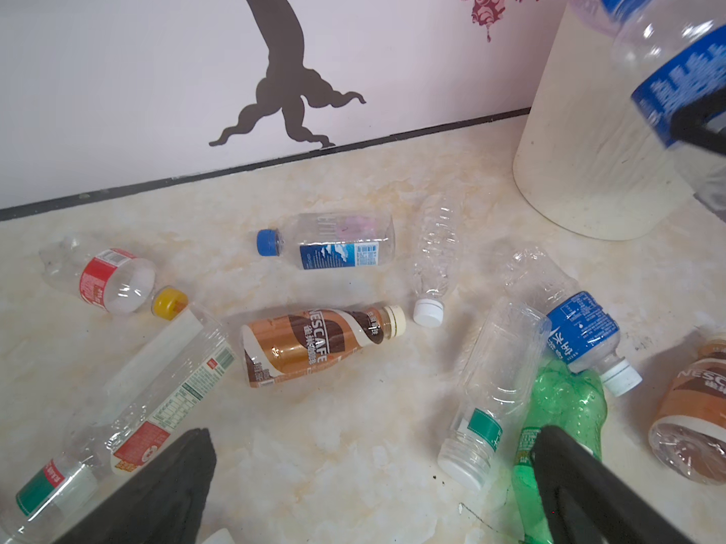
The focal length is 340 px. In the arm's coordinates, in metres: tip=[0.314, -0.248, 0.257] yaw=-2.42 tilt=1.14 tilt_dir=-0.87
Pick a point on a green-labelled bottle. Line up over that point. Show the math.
Green-labelled bottle: at (569, 405)
Going straight down, the gripper lands at: (357, 515)
Error right in the image ≈ 0.183 m
Error up in the image ≈ 0.070 m
Image right, in the arm's axes = (cos(yaw), sin(yaw)) = (cos(-2.42), sin(-2.42)) = (-0.751, -0.661)
Image up, in the arm's axes = (-sin(yaw), cos(yaw)) = (0.661, -0.751)
Move = error right × image right + error up × image up = 0.183 × (-0.751, -0.661) + 0.070 × (0.661, -0.751) = (-0.091, -0.174) m
Goal = tip + move = (0.314, -0.248) + (-0.091, -0.174) = (0.223, -0.422) m
Length of the move = √((-0.091)² + (-0.174)²) = 0.196 m
Lined up already (within 0.02 m)? 0.196 ≥ 0.02, so no
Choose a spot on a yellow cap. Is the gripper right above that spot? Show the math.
Yellow cap: at (169, 302)
Going straight down, the gripper lands at: (357, 515)
Error right in the image ≈ -0.194 m
Error up in the image ≈ 0.164 m
Image right, in the arm's axes = (cos(yaw), sin(yaw)) = (cos(-2.42), sin(-2.42)) = (-0.751, -0.661)
Image up, in the arm's axes = (-sin(yaw), cos(yaw)) = (0.661, -0.751)
Move = error right × image right + error up × image up = -0.194 × (-0.751, -0.661) + 0.164 × (0.661, -0.751) = (0.254, 0.005) m
Goal = tip + move = (0.314, -0.248) + (0.254, 0.005) = (0.568, -0.243) m
Length of the move = √(0.254² + 0.005²) = 0.254 m
Lined up (within 0.02 m)? 0.254 ≥ 0.02, so no
